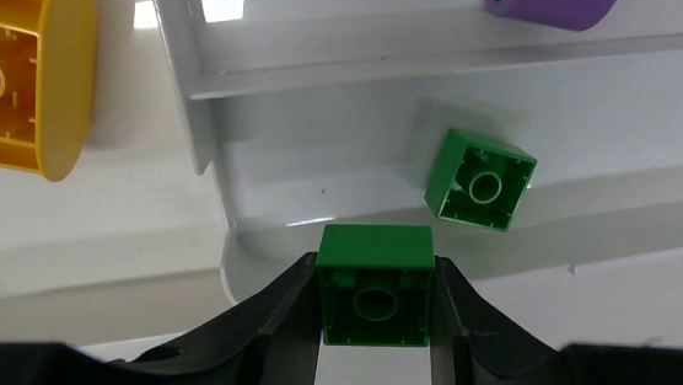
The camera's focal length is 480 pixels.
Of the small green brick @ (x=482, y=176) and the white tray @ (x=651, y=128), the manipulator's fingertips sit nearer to the small green brick.
